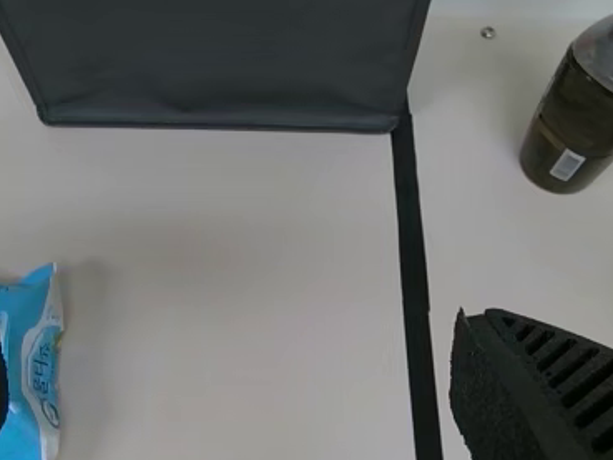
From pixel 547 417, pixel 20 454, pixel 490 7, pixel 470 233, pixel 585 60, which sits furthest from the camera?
pixel 490 7

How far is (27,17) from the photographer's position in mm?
452

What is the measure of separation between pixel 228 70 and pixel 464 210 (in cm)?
21.0

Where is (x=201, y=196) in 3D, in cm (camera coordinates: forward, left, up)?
(51.3, 8.2, 2.5)

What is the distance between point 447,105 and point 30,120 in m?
0.35

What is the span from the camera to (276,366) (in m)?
0.45

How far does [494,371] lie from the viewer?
9.5cm

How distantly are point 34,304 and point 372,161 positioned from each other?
11.10 inches

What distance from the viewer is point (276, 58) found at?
0.49 m

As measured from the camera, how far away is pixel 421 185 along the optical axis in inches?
20.87

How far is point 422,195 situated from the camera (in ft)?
1.72

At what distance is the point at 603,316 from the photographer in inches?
18.95

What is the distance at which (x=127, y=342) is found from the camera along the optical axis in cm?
44.9

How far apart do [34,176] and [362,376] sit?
30.1cm

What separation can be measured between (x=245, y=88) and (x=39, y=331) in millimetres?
238

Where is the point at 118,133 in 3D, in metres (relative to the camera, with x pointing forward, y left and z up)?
(0.540, 0.155, 0.079)

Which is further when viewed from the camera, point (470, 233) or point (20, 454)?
point (470, 233)

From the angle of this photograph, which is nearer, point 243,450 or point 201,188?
point 243,450

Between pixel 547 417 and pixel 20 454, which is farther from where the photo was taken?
pixel 20 454

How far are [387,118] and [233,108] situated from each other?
125mm

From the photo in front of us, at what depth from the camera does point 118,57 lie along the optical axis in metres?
0.48

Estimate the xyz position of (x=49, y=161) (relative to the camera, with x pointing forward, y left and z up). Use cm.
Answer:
(52.2, 20.7, 5.5)

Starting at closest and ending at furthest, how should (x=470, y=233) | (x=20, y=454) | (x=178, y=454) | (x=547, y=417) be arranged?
(x=547, y=417) < (x=20, y=454) < (x=178, y=454) < (x=470, y=233)
